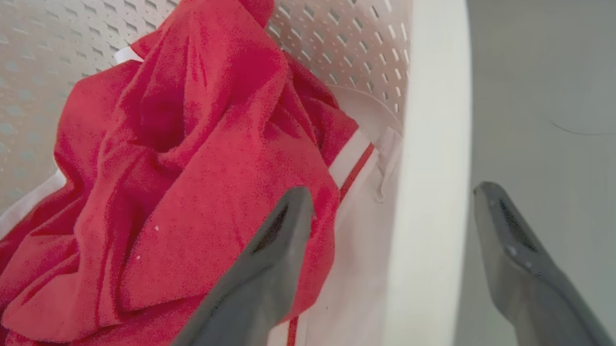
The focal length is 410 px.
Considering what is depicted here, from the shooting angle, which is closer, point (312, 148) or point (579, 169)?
point (312, 148)

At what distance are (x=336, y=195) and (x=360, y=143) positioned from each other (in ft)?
0.152

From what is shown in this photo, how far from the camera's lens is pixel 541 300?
0.065 m

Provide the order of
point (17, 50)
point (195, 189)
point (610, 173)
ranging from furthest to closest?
1. point (17, 50)
2. point (610, 173)
3. point (195, 189)

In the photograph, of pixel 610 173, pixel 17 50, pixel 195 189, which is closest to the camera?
pixel 195 189

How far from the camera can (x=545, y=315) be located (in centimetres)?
6.4

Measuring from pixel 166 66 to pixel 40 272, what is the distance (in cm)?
11.4

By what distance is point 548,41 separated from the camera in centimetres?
18.8

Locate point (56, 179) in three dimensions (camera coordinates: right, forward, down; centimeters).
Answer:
(-12.9, 23.6, 0.2)

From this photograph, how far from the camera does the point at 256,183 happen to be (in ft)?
0.403

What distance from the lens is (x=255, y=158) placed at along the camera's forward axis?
0.402 ft

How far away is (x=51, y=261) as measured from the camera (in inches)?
7.80

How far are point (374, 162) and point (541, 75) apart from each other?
0.101 m

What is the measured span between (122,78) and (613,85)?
0.234m

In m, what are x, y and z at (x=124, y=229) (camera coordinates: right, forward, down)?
(-0.053, 0.134, 0.016)

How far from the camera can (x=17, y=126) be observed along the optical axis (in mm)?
267

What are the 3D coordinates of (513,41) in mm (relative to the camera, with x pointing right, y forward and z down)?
(108, 194, -69)

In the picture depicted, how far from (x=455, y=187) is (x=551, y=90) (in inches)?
6.33

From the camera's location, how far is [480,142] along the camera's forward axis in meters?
0.194

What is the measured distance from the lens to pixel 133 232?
0.444ft

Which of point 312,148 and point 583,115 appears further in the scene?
point 583,115

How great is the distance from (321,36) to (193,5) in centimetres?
5.2

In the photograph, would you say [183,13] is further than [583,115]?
No
